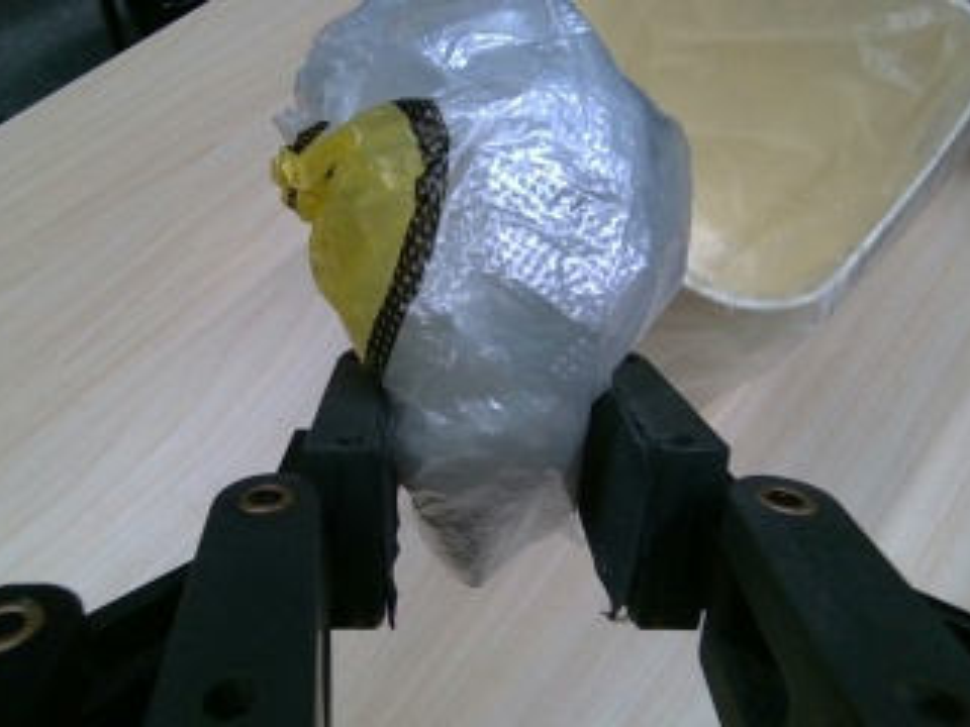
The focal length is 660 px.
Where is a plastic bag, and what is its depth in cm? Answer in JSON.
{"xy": [480, 165], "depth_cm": 8.2}
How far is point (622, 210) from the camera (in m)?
0.084
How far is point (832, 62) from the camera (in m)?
0.242
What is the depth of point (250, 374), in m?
0.311
